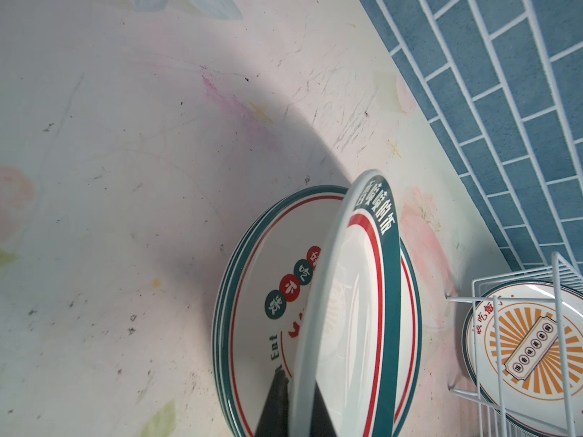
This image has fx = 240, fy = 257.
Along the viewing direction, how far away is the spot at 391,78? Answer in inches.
14.0

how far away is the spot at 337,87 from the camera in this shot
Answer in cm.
28.3

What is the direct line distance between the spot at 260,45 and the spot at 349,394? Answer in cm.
27.3

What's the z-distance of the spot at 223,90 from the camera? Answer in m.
0.198

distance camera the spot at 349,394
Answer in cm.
16.2

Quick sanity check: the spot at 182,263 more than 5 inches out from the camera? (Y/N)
Y

